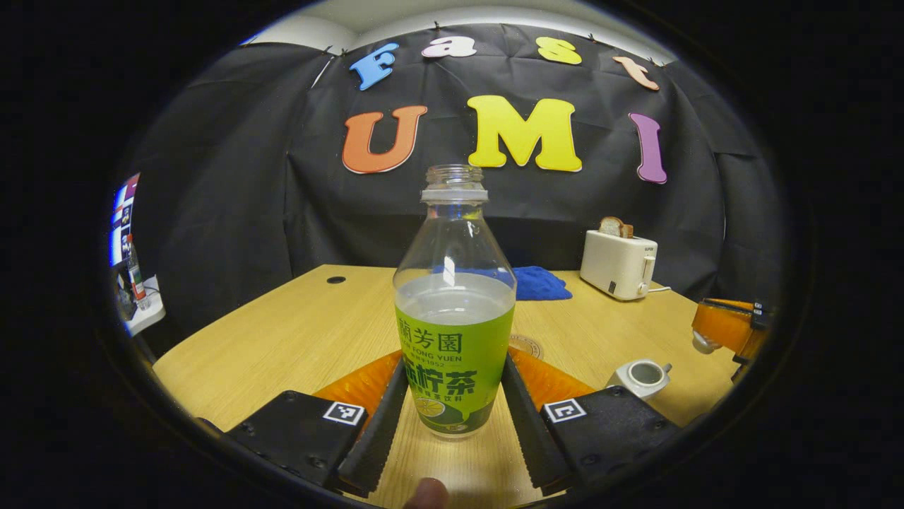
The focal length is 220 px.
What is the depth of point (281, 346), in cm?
24.1
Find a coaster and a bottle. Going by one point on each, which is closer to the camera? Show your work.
Coaster: at (519, 341), depth ≈ 29.8 cm
Bottle: at (453, 280), depth ≈ 8.6 cm
Depths: 8.6 < 29.8
Closer: bottle
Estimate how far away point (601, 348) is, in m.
0.261
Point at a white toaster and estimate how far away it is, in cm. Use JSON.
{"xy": [619, 259], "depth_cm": 40.3}
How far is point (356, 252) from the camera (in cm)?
68.3
